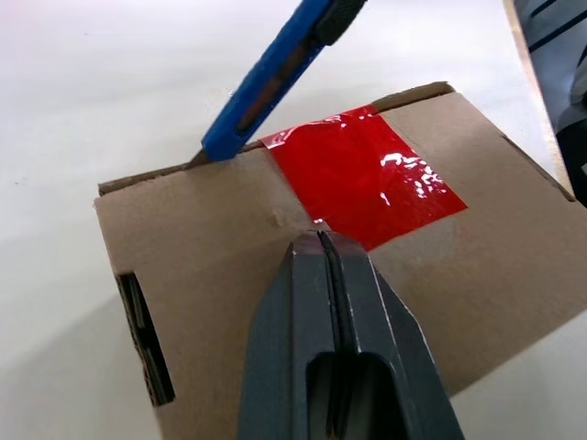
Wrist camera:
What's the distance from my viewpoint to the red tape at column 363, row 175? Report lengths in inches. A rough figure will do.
Roughly 5 in.
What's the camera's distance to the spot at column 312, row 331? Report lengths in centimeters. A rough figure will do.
Roughly 6 cm from the viewpoint.
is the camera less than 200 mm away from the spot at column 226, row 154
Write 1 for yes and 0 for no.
1
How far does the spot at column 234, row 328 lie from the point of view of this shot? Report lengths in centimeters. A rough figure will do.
Roughly 9 cm.
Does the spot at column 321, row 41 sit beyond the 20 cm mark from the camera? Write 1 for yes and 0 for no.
0
